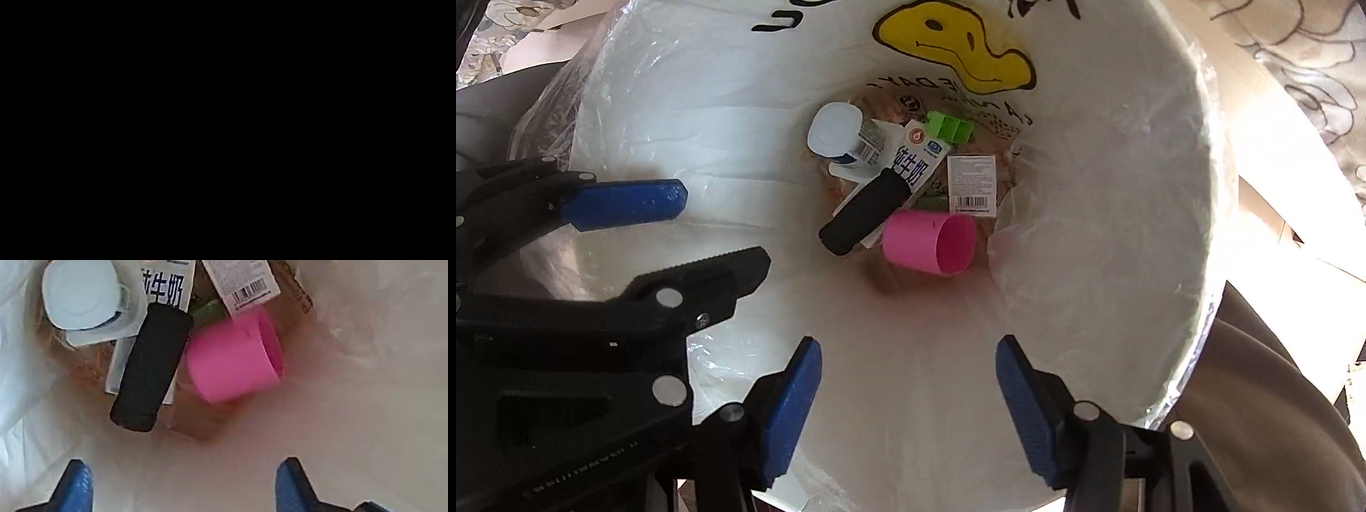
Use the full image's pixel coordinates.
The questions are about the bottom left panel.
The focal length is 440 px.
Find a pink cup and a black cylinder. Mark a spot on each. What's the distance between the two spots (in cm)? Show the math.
Pink cup: at (230, 358), depth: about 30.4 cm
Black cylinder: at (148, 368), depth: about 30.2 cm
Difference across the image: about 5.8 cm
Depth difference = 30.4 - 30.2 = 0.2 cm
Total distance = sqrt(difference across the image^2 + depth difference^2) = sqrt(5.8^2 + 0.2^2) = 5.8 cm
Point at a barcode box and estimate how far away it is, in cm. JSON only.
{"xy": [241, 268], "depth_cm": 31.4}
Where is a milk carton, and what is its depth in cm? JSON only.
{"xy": [157, 272], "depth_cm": 30.4}
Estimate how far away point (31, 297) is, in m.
0.244
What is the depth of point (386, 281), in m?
0.212
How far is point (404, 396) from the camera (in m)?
0.221
